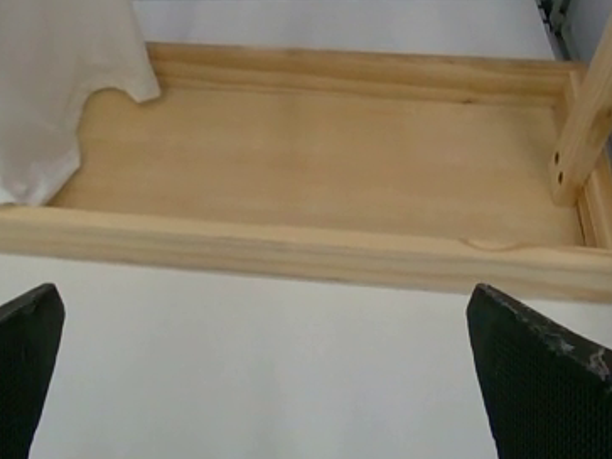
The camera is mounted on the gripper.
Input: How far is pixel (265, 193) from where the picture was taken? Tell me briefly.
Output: About 594 millimeters.
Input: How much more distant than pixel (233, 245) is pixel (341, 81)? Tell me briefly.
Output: That's about 151 millimeters.
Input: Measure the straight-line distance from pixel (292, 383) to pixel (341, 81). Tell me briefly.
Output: ~322 millimeters
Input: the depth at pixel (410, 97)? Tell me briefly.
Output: It's roughly 668 millimeters from the lens.
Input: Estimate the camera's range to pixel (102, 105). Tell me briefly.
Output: It's roughly 666 millimeters from the lens.
